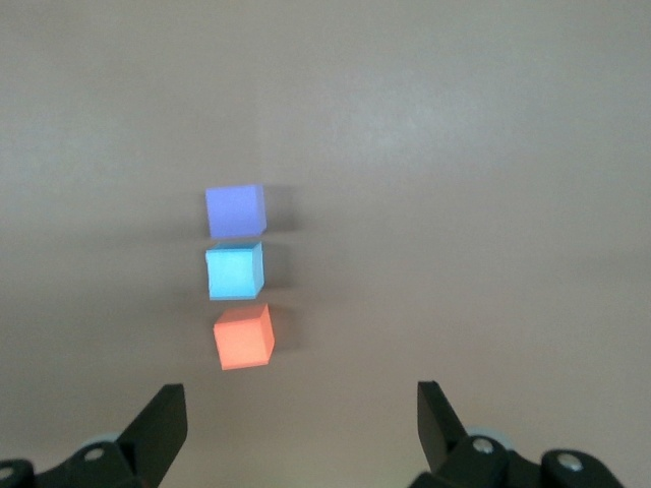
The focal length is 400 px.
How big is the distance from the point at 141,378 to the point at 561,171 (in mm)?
671

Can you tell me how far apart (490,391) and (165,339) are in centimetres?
49.4

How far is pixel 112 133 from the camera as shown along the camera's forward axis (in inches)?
20.43

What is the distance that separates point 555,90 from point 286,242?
15.80 inches

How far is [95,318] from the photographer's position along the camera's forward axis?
0.576 m

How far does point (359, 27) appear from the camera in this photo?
486 millimetres

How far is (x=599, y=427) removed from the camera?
1.968 feet

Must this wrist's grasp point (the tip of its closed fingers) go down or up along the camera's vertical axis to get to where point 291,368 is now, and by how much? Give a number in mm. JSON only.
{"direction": "down", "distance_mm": 124}

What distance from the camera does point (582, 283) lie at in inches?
21.69

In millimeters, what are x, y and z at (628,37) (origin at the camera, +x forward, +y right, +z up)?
(483, 370, 258)

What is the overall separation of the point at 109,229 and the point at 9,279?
17.2 centimetres

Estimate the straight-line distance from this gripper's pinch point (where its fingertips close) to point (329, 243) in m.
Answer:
0.388

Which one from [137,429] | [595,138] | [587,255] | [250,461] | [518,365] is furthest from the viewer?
[250,461]

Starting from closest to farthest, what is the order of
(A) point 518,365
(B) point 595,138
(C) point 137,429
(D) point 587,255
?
1. (C) point 137,429
2. (B) point 595,138
3. (D) point 587,255
4. (A) point 518,365

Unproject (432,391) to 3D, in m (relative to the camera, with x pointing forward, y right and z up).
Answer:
(0.136, 0.036, -0.051)

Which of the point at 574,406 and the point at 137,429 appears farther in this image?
the point at 574,406

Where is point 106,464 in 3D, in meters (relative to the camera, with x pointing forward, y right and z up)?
(0.099, -0.056, -0.056)

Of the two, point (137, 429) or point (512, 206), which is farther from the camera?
point (512, 206)

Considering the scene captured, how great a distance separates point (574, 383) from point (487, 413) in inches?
5.31

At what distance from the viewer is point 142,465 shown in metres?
0.117

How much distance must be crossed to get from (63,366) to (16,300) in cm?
11.9

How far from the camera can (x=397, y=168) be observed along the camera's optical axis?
0.522 m

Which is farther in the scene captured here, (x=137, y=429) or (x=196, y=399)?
(x=196, y=399)

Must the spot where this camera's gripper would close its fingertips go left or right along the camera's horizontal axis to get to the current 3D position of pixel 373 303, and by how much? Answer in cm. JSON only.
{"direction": "right", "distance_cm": 7.6}

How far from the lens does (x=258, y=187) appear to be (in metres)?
0.498

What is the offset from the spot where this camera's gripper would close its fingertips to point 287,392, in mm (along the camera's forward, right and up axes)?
(434, -51, -165)

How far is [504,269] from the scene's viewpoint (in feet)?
1.801
